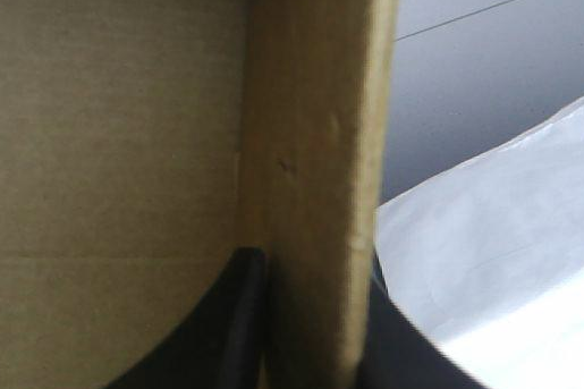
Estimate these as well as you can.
* **lateral gap from the fingertips to the box at <158, 75> (cm; use signs: + is right):** -4
* **axial distance tip to the box at <158, 75> (cm):** 5
* **the box at <158, 75> vertical offset from gripper line, tool frame (cm; positive means up):** 3
